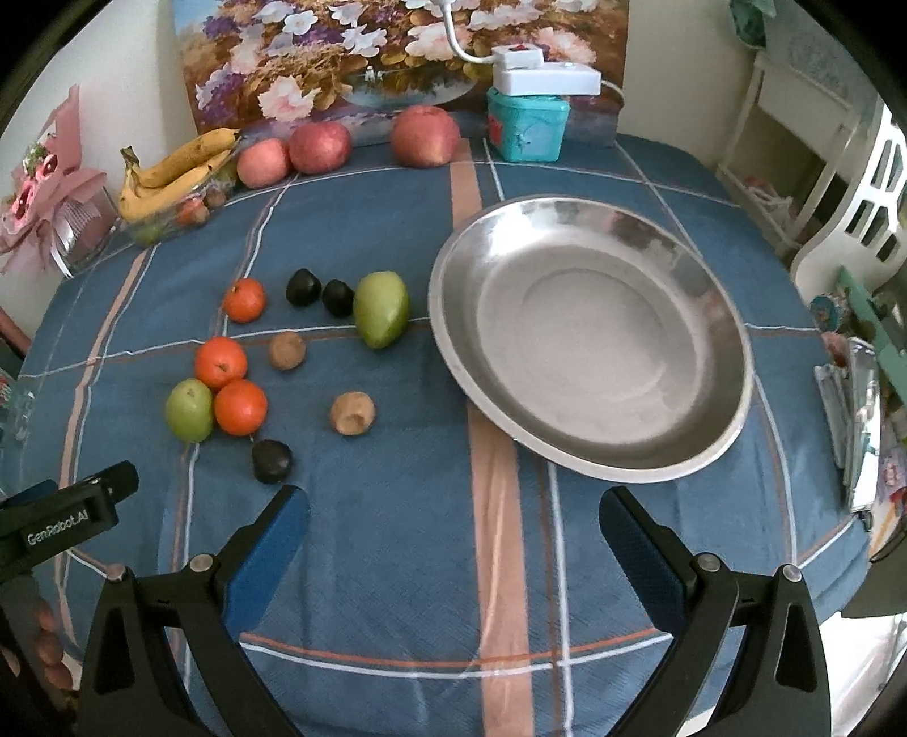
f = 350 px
Q1. Which item needs only a narrow doorway for the arm to carry it through, the small brown fruit seen at x=354, y=407 or the steel bowl seen at x=581, y=326?
A1. The small brown fruit

Q2. Could a hand that only just wraps around the green pear seen at x=382, y=300 manage to wrap around the steel bowl seen at x=581, y=326?
A2. No

